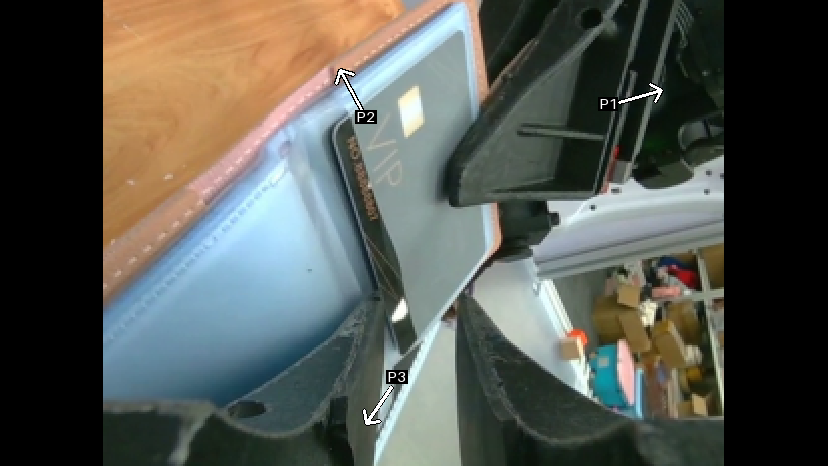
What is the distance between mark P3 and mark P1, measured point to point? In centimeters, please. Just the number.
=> 26.2
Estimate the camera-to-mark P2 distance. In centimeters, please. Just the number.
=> 11.5
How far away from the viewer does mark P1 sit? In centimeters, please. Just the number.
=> 28.5
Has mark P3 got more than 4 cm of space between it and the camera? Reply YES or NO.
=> YES
